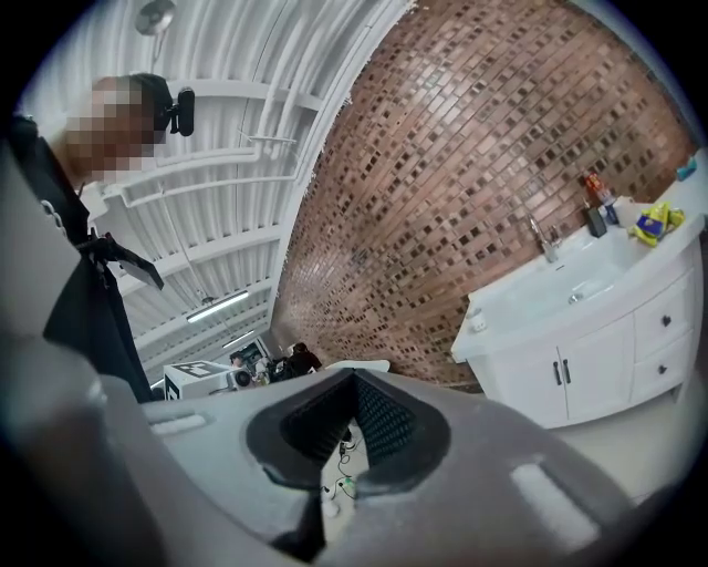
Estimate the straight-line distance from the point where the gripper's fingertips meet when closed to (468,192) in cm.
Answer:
102.3

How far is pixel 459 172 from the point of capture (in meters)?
0.712

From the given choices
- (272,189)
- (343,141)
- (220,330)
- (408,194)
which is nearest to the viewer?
(408,194)

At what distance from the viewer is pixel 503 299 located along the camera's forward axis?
2.166ft

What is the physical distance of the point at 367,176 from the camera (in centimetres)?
109.0

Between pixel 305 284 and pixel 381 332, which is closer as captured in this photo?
pixel 381 332

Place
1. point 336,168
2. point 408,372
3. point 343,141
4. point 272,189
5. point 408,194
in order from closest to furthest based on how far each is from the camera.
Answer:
point 408,194 < point 343,141 < point 336,168 < point 408,372 < point 272,189

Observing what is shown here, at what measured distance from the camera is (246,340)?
484.7 centimetres

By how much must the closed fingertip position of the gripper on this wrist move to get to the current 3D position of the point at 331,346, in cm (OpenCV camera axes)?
(-34.6, 89.0, 234.3)

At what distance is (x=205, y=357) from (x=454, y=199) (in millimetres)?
6538

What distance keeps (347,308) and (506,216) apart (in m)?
1.561

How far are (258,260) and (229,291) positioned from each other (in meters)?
0.948

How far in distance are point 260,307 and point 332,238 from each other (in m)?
3.862

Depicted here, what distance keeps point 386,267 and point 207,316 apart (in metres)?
4.050

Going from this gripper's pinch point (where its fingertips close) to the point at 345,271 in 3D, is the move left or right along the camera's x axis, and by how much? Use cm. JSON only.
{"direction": "left", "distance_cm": 7.9}

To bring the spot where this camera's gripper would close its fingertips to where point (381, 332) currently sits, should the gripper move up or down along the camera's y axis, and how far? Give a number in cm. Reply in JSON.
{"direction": "down", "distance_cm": 42.4}

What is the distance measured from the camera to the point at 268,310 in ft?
14.749

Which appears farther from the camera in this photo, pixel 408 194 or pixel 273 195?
pixel 273 195

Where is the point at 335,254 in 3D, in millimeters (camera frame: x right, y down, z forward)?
(-185, -293, 1625)

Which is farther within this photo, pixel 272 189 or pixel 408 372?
pixel 272 189

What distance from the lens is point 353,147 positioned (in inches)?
41.83

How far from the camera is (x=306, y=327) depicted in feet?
9.327

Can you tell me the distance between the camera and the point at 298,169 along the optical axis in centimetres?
140.9

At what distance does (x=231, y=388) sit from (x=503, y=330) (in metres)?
0.775

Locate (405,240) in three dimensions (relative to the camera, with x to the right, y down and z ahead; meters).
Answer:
(0.345, -0.292, 1.092)

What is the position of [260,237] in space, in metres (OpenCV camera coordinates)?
(-1.340, -0.662, 2.168)

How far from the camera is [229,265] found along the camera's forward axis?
236.8 cm
